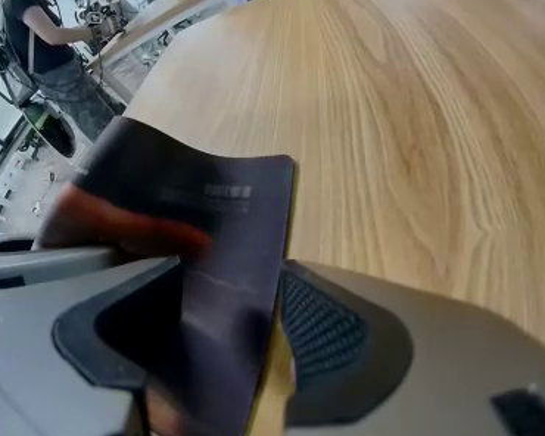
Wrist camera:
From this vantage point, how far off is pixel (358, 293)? Maybe 80mm.
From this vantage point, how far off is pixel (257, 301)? Maybe 129mm.
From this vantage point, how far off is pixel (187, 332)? Maybe 134mm.
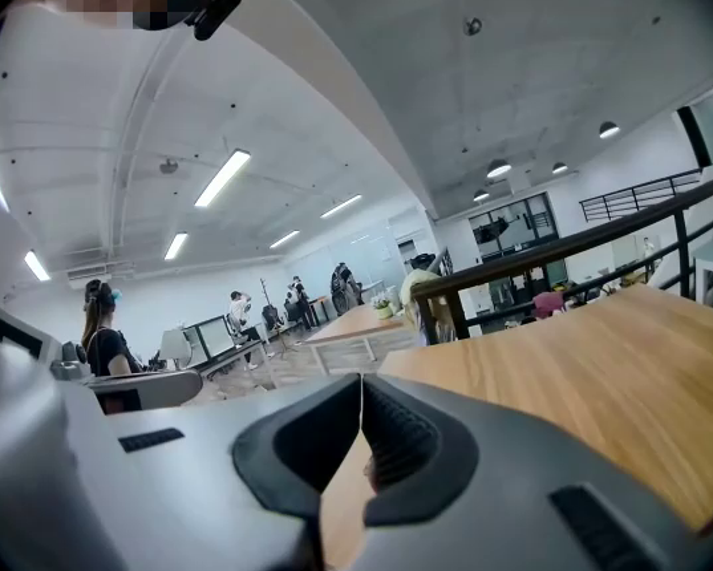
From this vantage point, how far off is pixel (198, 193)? Maybe 3062mm.
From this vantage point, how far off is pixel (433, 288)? Maybe 872mm.
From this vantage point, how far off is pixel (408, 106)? Maybe 2472mm.
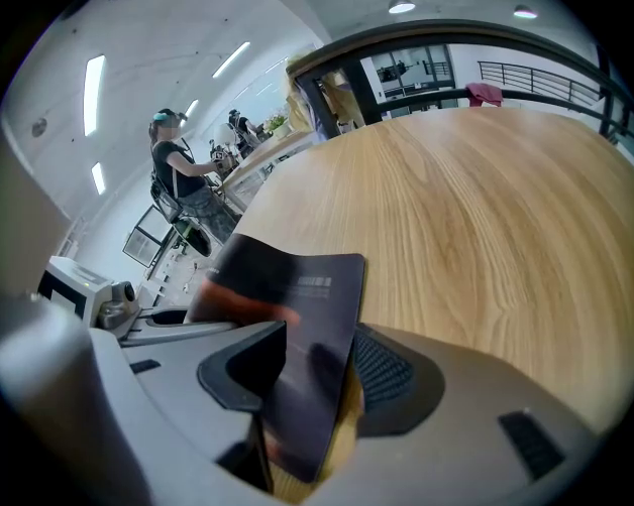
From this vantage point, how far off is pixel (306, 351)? Maybe 111mm.
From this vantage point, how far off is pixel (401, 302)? Maybe 100mm.
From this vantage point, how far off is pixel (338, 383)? Maybe 87mm.
